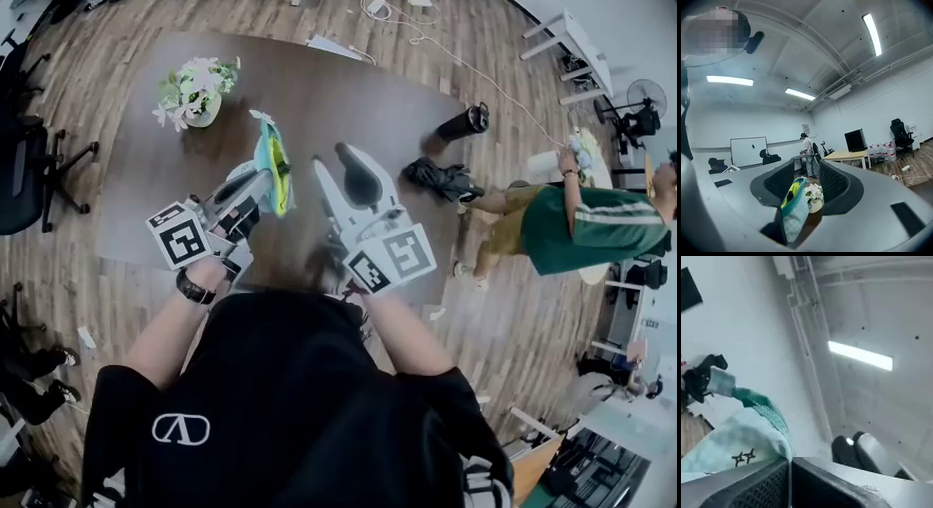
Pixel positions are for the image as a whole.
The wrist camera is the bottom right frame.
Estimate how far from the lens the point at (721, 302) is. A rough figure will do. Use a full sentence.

Measured from the camera, the point at (721, 302) is 257 cm away.

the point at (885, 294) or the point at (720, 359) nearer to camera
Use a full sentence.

The point at (885, 294) and the point at (720, 359) differ in depth, and the closer of them is the point at (885, 294).

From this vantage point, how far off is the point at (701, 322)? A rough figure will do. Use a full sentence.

Measured from the camera, the point at (701, 322) is 248 cm away.

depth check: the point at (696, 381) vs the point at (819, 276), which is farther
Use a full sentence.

Of the point at (696, 381) and the point at (819, 276), the more remote from the camera is the point at (819, 276).

